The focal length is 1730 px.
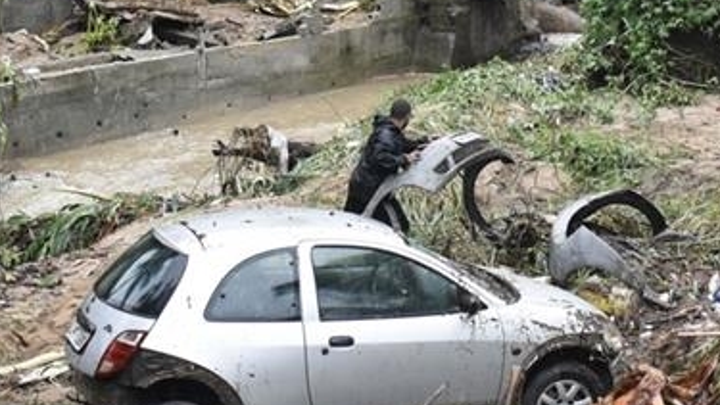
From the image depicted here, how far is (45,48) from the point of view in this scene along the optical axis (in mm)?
31121

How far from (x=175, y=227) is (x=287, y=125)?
20876mm

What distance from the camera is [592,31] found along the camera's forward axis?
2398 centimetres

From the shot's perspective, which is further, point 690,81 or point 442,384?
point 690,81

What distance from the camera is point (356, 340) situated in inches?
379

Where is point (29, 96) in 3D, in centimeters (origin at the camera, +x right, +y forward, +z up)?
(-521, 2790, 168)

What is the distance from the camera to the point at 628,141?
19.0 meters

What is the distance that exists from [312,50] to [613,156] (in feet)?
55.1

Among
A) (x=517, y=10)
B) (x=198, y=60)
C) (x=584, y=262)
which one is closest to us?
(x=584, y=262)

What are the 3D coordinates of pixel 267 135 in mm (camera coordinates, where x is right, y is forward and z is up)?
(-1050, 19927, 772)

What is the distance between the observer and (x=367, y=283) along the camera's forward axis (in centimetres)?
981

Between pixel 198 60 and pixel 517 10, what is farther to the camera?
pixel 517 10

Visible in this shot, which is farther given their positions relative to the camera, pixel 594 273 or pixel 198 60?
pixel 198 60

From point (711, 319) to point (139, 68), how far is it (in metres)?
20.9

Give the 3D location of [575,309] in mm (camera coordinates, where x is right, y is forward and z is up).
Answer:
(1280, 10259, -643)

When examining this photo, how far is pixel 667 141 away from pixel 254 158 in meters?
4.66

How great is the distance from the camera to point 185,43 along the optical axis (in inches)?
1295

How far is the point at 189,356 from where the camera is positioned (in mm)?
9302

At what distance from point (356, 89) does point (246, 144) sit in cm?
1511

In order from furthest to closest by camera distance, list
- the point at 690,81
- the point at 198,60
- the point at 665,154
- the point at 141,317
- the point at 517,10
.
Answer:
the point at 517,10
the point at 198,60
the point at 690,81
the point at 665,154
the point at 141,317

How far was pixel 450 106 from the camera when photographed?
2153cm

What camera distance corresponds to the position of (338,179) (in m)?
17.4

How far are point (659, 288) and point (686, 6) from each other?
11622mm
